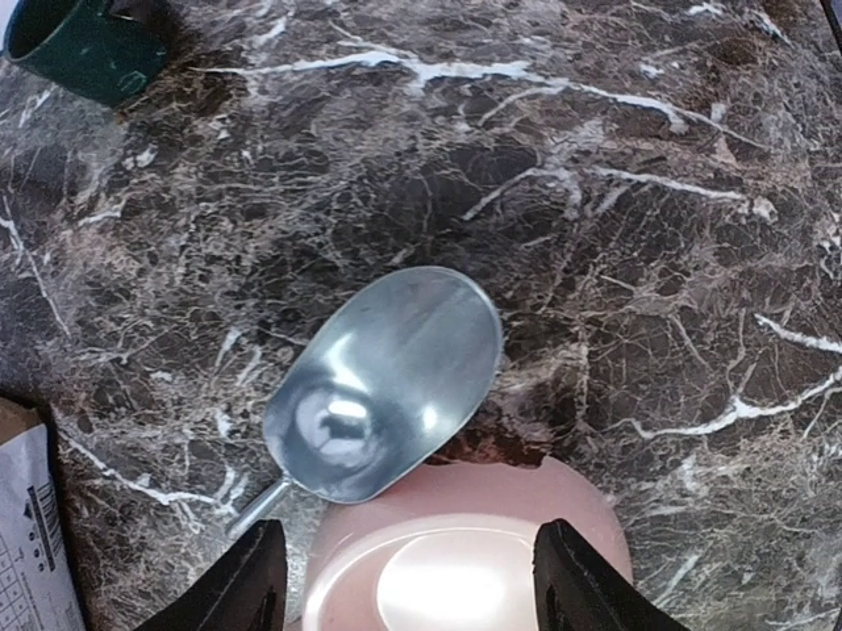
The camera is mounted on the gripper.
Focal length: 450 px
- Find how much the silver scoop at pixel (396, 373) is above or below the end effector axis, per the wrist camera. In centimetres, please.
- Up by 0.6 cm
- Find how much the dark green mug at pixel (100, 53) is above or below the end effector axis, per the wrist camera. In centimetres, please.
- Up by 14.1 cm
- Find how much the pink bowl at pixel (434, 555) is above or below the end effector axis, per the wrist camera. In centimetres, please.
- Down by 10.2 cm
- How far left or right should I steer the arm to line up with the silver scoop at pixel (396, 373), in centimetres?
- Left by 0.5 cm
